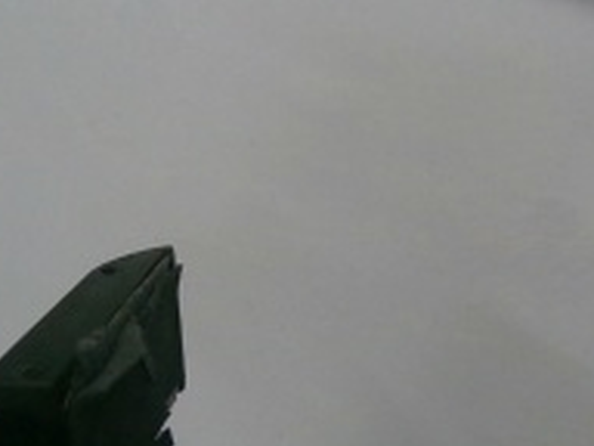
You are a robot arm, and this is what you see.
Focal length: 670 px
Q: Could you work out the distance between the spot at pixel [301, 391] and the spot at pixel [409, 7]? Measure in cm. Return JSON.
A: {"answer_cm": 13.0}
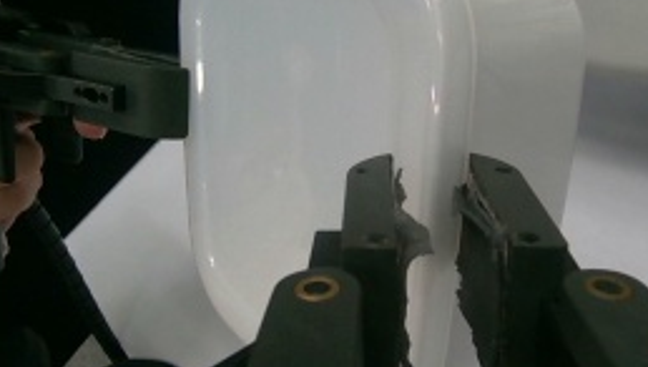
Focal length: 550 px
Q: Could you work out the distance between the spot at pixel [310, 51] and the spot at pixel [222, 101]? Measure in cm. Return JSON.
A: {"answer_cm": 5.3}
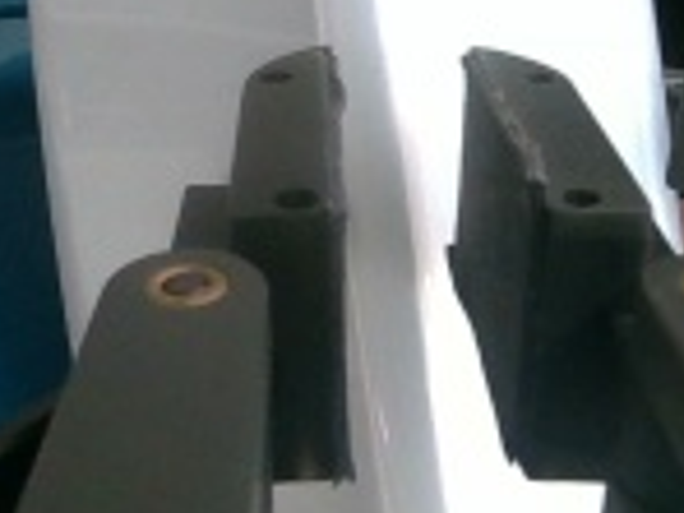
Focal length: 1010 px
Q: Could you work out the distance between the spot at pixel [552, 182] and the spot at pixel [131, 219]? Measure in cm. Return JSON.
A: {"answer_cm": 9.3}
